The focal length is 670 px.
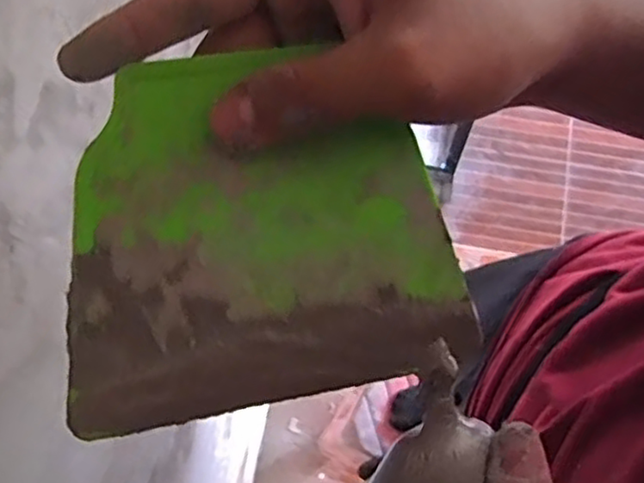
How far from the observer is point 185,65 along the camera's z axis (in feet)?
0.652

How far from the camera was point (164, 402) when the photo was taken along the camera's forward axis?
202mm

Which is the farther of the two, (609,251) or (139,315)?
(609,251)

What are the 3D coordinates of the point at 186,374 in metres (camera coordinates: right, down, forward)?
(-0.041, 0.040, 0.203)

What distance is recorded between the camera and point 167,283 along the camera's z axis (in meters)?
0.200

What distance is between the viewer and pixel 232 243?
0.203 metres

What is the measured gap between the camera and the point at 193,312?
7.98 inches

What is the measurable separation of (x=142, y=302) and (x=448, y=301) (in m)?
0.096

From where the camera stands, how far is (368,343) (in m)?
0.213

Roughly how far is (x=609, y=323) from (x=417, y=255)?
231 millimetres

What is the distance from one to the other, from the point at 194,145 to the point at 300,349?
7.0cm

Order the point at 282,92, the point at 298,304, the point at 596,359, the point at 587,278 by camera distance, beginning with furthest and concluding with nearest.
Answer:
the point at 587,278 → the point at 596,359 → the point at 298,304 → the point at 282,92

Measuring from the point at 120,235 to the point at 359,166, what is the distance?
0.075 meters

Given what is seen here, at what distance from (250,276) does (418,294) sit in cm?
5.4

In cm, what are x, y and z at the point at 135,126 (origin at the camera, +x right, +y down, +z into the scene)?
(-5.5, -3.4, 19.8)

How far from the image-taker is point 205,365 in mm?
204

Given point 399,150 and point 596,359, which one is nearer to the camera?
point 399,150

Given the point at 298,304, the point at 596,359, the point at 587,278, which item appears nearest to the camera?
the point at 298,304

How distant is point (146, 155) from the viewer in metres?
0.198

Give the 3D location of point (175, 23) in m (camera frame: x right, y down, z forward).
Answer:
(-0.042, -0.062, 0.193)

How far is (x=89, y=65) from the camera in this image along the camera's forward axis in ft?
0.636

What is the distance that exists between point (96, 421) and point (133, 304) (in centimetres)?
3.6
